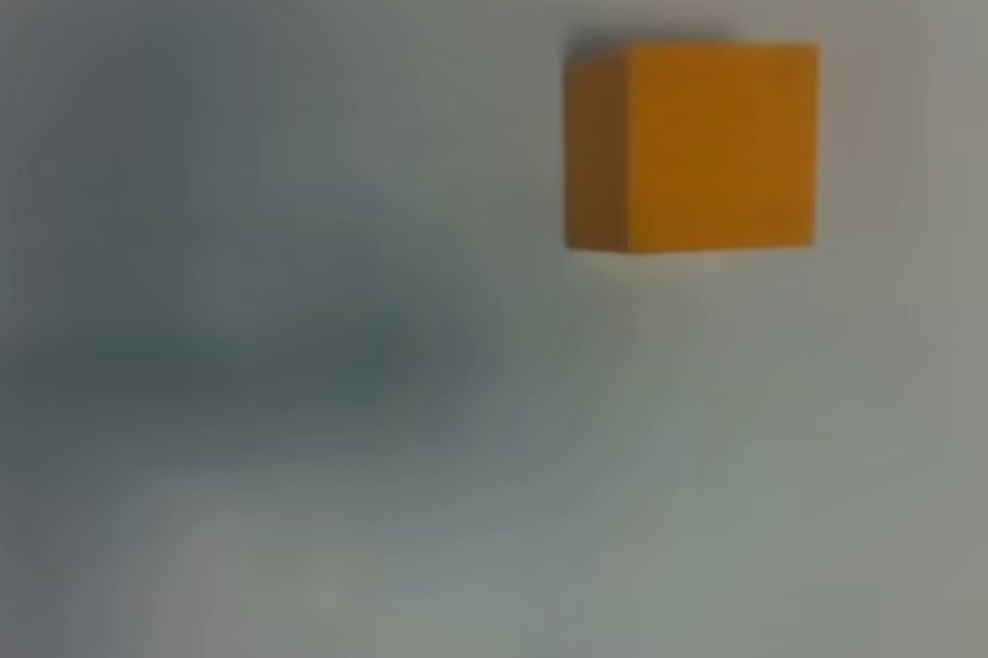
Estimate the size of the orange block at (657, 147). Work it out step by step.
Actual span ≈ 5.3 cm
Endpoints: (566, 147), (815, 147)
Apparent span = 815 − 566 = 249 px
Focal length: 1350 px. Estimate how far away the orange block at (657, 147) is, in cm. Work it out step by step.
Distance = focal length × actual span / apparent span = 1350 × 5.3 / 249 = 28.7 cm
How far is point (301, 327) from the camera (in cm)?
28.3
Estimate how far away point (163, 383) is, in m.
0.275
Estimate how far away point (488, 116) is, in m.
0.293
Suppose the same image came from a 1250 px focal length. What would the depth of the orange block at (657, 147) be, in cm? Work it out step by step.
Distance = focal length × actual span / apparent span = 1250 × 5.3 / 249 = 26.6 cm
